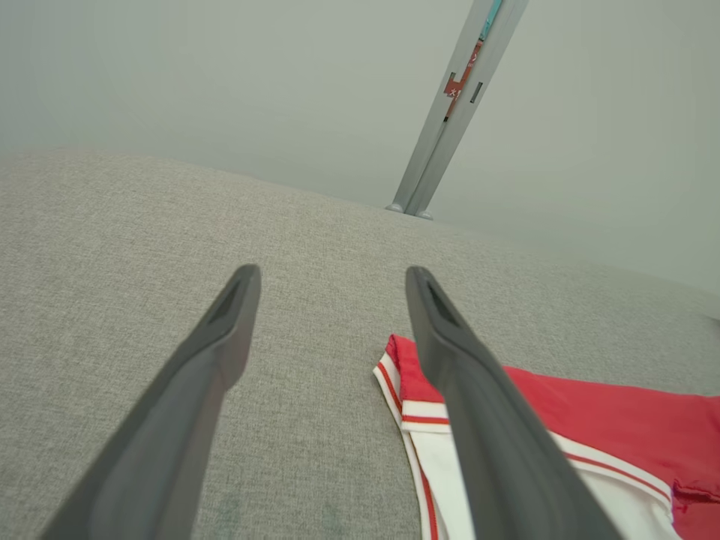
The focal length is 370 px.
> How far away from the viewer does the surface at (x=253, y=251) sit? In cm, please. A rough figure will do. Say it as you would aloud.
Thirty centimetres
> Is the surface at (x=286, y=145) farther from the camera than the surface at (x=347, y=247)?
Yes
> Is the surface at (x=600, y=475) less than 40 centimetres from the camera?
Yes
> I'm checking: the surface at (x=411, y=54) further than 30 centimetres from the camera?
Yes
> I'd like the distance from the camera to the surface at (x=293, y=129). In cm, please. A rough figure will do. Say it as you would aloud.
Sixty-six centimetres
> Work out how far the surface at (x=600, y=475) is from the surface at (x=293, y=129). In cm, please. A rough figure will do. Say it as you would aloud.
Sixty-four centimetres
